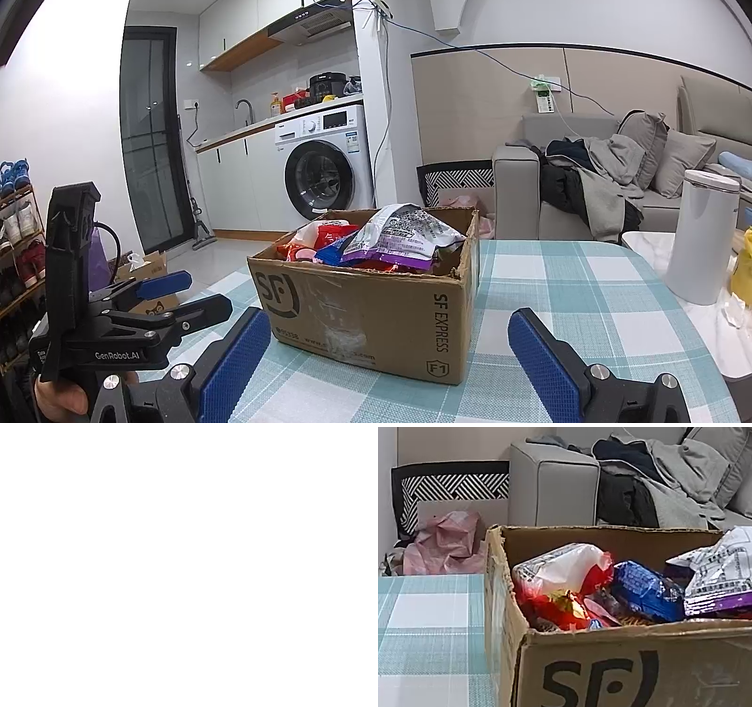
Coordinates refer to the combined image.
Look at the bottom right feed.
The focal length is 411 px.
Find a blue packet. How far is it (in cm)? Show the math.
Location: (644, 591)
Edge pixels: (638, 612), (658, 574)
Size in the image = √((658 − 638)² + (612 − 574)²) = 43 px
Physical size ≈ 3.3 cm
Distance from the camera = focal length × physical size ÷ size in the image = 411 × 3.3 ÷ 43 = 31.5 cm
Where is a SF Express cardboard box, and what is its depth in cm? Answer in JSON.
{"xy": [671, 704], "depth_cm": 25.3}
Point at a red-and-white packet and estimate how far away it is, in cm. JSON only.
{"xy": [558, 578], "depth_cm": 28.9}
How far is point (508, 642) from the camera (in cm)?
25.8
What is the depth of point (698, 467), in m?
1.872
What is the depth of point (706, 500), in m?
1.813
